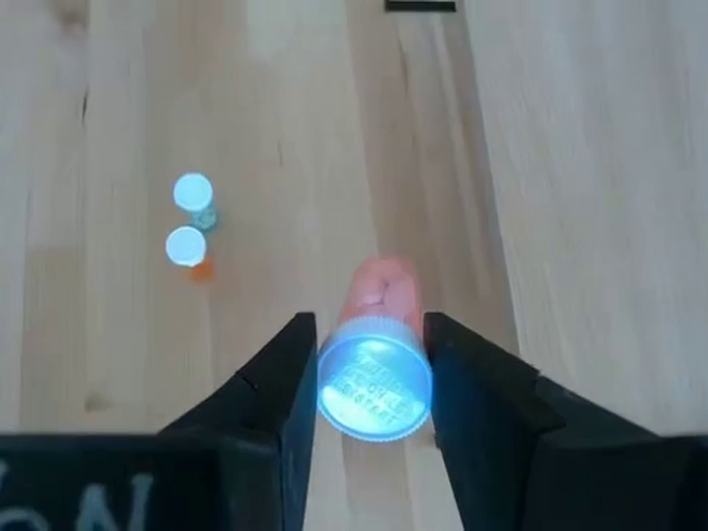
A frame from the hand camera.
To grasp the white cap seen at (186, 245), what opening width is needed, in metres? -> That'd be about 0.026 metres.
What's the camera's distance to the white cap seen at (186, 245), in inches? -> The depth is 12.8 inches.
